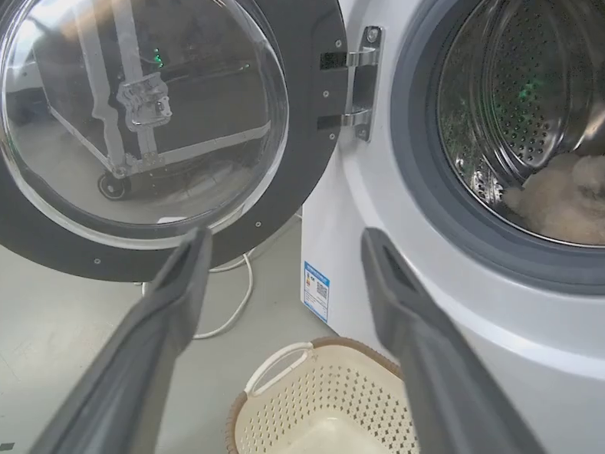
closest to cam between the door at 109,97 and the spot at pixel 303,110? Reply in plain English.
The door at 109,97 is in front.

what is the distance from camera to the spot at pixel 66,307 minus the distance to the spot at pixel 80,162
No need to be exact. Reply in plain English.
The gap is 43 cm.

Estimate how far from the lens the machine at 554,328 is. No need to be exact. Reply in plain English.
The machine at 554,328 sits about 41 cm away.

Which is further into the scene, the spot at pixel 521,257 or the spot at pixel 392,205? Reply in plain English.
The spot at pixel 392,205 is further.

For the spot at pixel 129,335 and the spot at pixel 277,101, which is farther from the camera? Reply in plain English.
That's the spot at pixel 277,101.

